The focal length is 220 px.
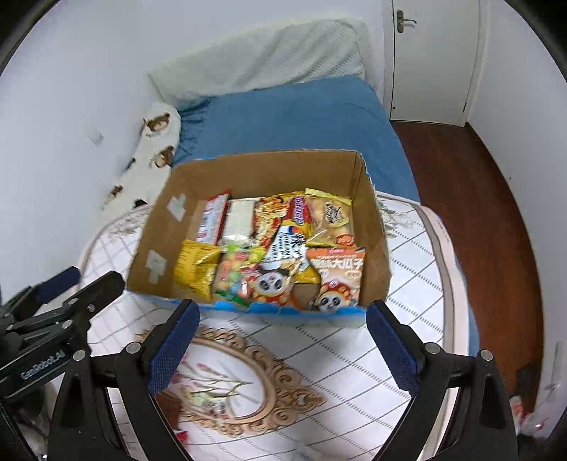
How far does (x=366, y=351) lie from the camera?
274 millimetres

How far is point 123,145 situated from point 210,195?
1162mm

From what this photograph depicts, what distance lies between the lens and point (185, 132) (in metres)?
1.20

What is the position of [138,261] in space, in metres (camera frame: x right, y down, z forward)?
(-0.218, 0.031, 0.279)

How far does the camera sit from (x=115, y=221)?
502 millimetres

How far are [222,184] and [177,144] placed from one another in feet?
3.36

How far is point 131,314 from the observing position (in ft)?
1.14

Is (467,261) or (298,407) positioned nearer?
(298,407)

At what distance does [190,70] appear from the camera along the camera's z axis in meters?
1.11

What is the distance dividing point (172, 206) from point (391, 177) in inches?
30.32

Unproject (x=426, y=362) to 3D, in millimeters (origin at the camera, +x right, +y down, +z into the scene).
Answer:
(53, 45, 58)

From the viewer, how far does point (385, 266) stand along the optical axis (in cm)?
22.5

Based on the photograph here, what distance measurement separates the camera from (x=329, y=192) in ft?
1.30

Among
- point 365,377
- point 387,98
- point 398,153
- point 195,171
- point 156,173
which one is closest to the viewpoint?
point 365,377

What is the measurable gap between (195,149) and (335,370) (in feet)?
4.03

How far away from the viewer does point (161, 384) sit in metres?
0.06

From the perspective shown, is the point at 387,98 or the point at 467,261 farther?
the point at 387,98

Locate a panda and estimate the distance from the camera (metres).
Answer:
(335,284), 0.276 metres
